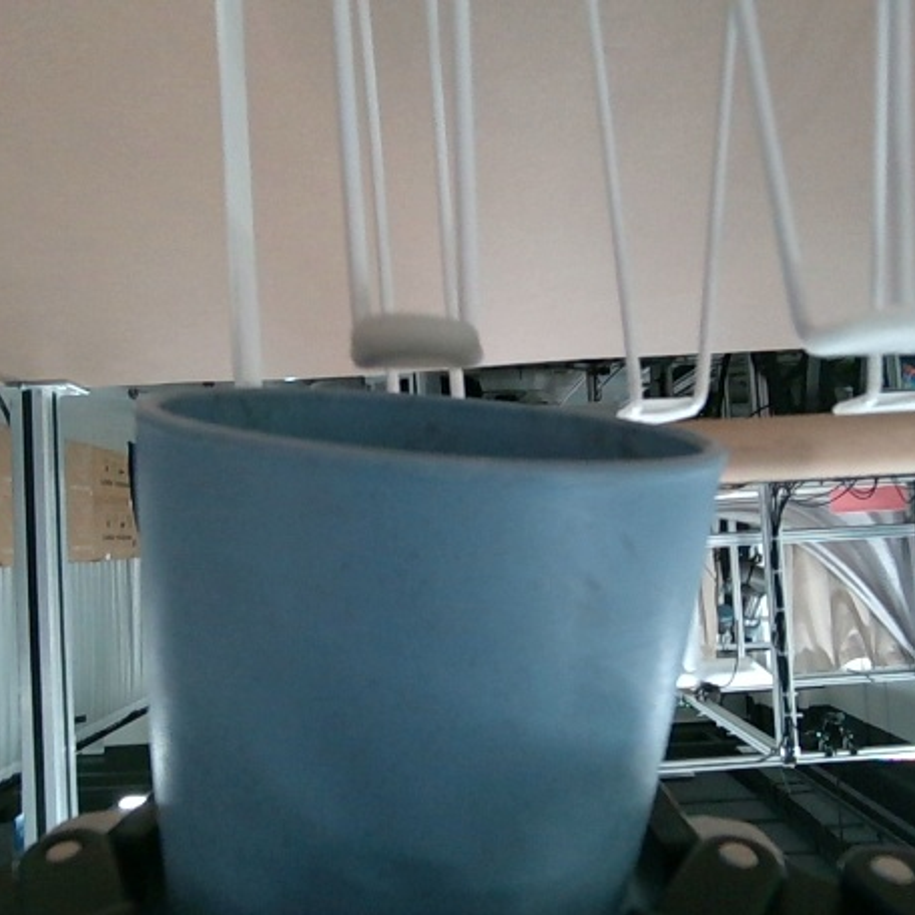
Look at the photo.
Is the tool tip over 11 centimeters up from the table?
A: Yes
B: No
A
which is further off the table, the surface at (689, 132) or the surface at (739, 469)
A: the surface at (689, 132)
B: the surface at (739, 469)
B
